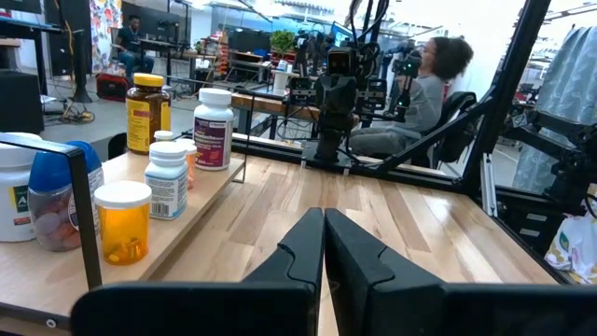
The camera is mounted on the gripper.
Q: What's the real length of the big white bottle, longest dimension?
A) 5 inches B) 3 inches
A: A
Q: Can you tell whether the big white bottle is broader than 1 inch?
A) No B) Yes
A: B
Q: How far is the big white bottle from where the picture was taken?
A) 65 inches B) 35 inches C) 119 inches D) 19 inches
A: D
